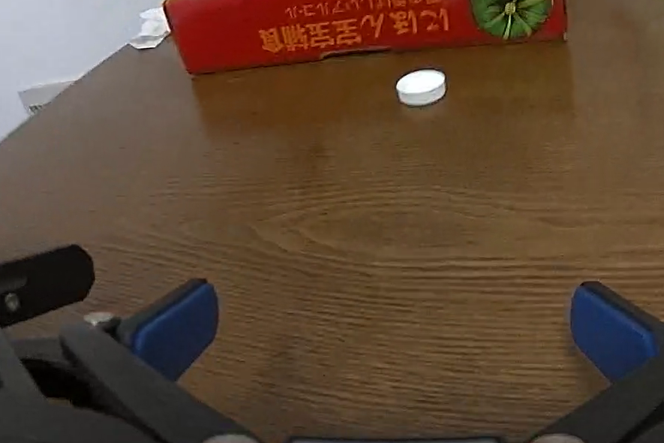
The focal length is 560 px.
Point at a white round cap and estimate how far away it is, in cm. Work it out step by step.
Location: (420, 87)
Edge pixels: (397, 93), (446, 82)
Apparent size = sqrt((446 - 397)^2 + (93 - 82)^2) = 50 px
True size ≈ 3.1 cm
Distance from the camera = focal length * true size / apparent size = 560 * 3.1 / 50 = 34.7 cm
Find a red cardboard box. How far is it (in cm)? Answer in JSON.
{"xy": [370, 22], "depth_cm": 40.7}
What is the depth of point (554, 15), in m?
0.38
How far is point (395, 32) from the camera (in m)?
0.41
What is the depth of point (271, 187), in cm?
29.5
